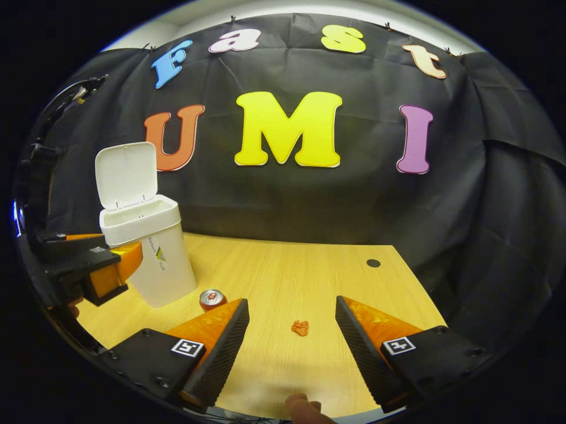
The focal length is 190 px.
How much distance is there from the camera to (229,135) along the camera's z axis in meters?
0.607

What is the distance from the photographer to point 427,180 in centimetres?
56.5

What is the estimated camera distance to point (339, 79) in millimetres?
493

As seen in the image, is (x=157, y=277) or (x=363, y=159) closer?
(x=157, y=277)

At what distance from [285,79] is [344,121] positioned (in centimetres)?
28.0

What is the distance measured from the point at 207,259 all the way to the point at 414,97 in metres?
1.076

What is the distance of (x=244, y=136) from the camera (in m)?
0.600

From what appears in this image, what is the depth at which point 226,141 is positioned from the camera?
61.6cm

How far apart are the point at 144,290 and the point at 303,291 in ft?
1.483

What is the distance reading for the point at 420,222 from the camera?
63.8 centimetres

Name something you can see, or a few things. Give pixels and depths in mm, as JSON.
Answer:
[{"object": "desk", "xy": [292, 270], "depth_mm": 605}, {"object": "crumpled paper", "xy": [299, 327], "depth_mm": 364}]

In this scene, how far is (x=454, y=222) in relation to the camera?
587 millimetres

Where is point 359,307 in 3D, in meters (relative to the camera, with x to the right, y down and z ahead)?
(0.056, 0.080, 0.115)

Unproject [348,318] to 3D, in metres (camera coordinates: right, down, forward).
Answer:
(0.045, 0.084, 0.106)

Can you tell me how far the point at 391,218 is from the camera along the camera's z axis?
663 mm

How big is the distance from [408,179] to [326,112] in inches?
15.94

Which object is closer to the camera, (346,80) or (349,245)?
(346,80)

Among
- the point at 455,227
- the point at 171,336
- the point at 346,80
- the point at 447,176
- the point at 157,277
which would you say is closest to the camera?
the point at 171,336
